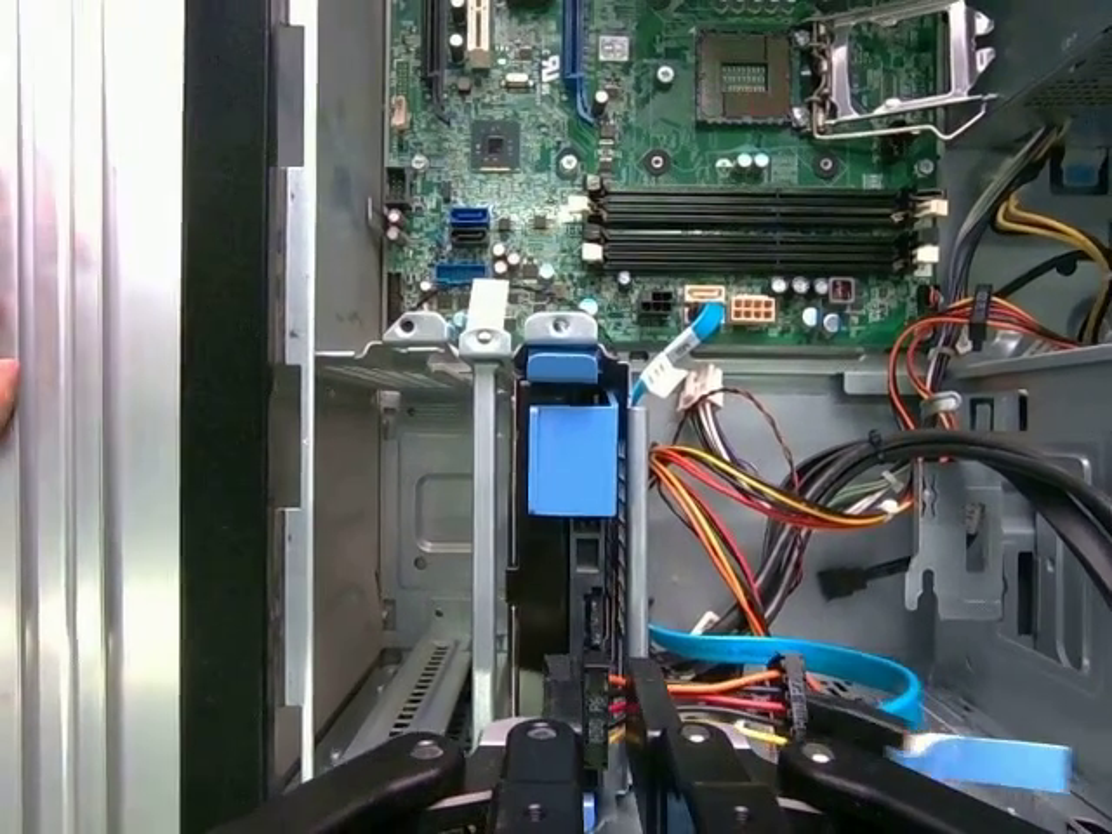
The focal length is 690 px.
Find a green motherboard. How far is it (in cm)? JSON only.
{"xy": [553, 120], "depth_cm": 30.3}
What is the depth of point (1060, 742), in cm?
23.1
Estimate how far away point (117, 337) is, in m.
0.322
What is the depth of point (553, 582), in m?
0.167
